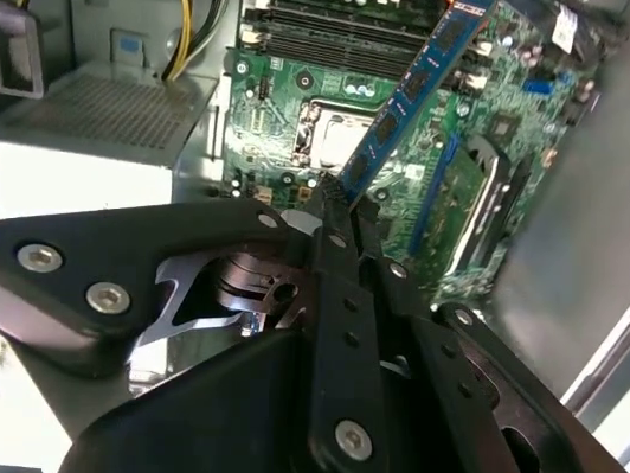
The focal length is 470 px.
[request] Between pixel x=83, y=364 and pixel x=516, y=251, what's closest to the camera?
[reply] pixel x=83, y=364
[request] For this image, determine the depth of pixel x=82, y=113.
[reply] approximately 23.4 cm
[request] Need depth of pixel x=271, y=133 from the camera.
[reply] approximately 34.0 cm
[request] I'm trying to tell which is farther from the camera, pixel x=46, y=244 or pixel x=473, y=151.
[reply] pixel x=473, y=151
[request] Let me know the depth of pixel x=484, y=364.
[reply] approximately 10.6 cm
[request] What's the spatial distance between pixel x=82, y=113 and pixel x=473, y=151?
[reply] approximately 23.6 cm
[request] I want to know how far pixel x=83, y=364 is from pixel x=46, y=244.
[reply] approximately 2.1 cm
